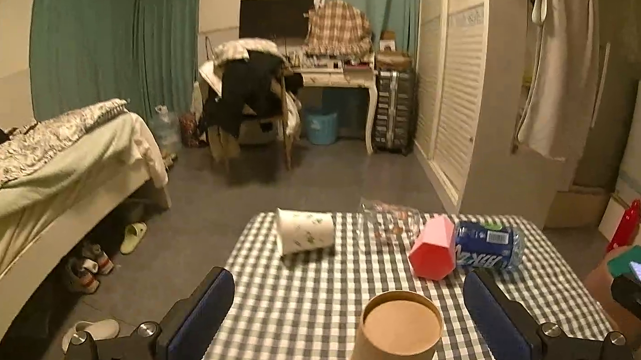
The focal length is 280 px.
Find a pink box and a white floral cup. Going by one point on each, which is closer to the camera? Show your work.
Pink box: at (431, 255), depth ≈ 36.6 cm
White floral cup: at (305, 231), depth ≈ 40.3 cm
Depths: 36.6 < 40.3
Closer to the camera: pink box
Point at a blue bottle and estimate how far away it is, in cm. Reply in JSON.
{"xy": [489, 245], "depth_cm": 36.9}
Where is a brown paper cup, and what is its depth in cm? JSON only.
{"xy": [396, 343], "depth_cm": 20.3}
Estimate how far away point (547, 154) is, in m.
1.09
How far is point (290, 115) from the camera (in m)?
1.81
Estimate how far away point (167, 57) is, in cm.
245.2
